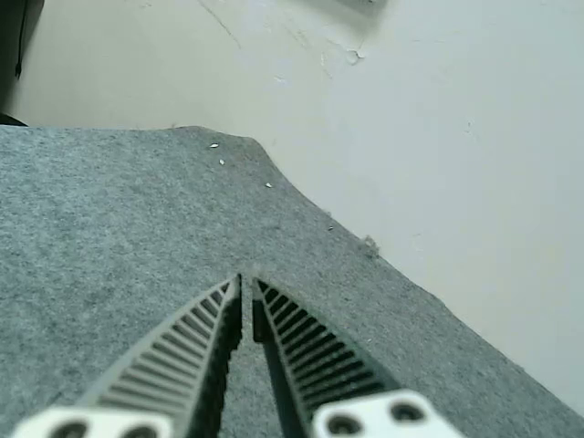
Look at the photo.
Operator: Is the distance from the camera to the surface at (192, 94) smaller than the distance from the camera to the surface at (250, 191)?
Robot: No.
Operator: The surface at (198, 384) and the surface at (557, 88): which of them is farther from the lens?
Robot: surface at (557, 88)
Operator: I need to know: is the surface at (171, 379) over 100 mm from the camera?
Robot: No.
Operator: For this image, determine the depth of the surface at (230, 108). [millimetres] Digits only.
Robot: 572
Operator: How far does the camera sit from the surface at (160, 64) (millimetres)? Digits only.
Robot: 613
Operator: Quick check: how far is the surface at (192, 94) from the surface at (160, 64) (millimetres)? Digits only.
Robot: 75
